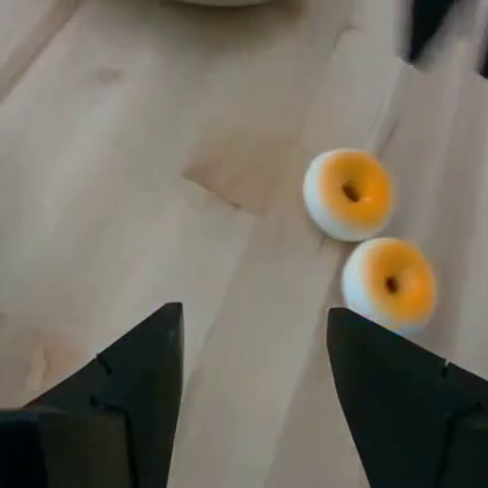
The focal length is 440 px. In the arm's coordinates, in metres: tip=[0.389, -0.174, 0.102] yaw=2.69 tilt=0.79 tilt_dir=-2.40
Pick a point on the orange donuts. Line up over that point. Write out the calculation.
Orange donuts: at (384, 260)
Spot straight below the gripper: (185, 359)
Error right in the image ≈ 0.086 m
Error up in the image ≈ 0.045 m
Image right, in the arm's axes = (cos(yaw), sin(yaw)) = (cos(2.69), sin(2.69)) = (-0.900, 0.436)
Image up, in the arm's axes = (-sin(yaw), cos(yaw)) = (-0.436, -0.900)
Move = error right × image right + error up × image up = 0.086 × (-0.900, 0.436) + 0.045 × (-0.436, -0.900) = (-0.097, -0.003) m
Target = tip + move = (0.389, -0.174) + (-0.097, -0.003) = (0.292, -0.177) m
Distance to move = √((-0.097)² + (-0.003)²) = 0.097 m
Lined up before moving (within 0.02 m)? 0.097 ≥ 0.02, so no
